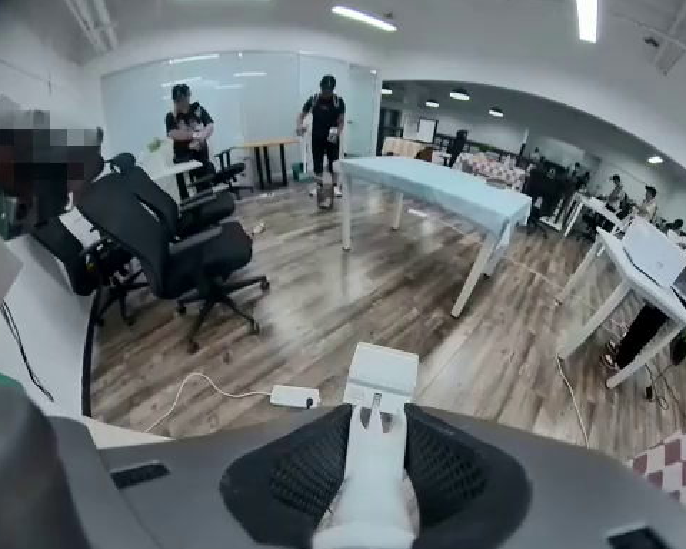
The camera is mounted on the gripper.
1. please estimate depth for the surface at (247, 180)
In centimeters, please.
The surface at (247, 180) sits about 360.5 centimeters away.
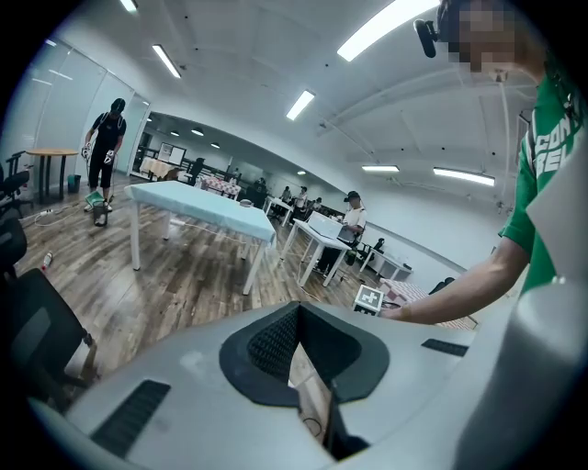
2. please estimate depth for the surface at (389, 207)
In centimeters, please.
The surface at (389, 207) sits about 413.9 centimeters away.
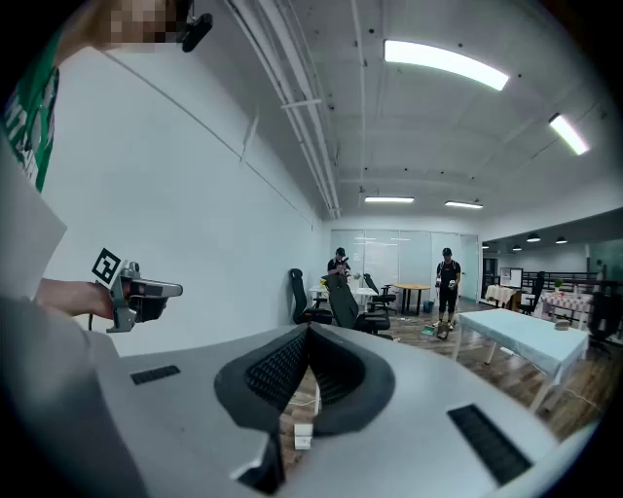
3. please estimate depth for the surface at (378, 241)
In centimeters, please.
The surface at (378, 241) sits about 412.2 centimeters away.
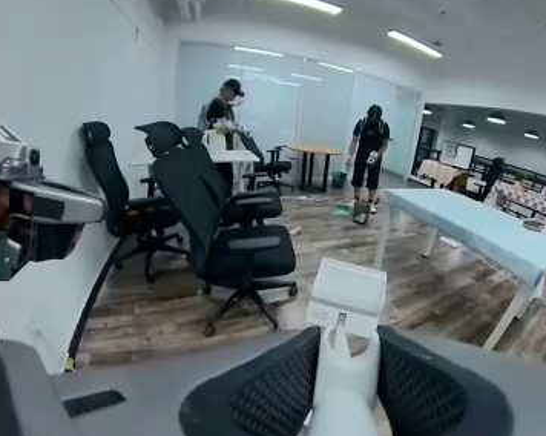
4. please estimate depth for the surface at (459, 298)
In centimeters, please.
The surface at (459, 298) sits about 139.3 centimeters away.
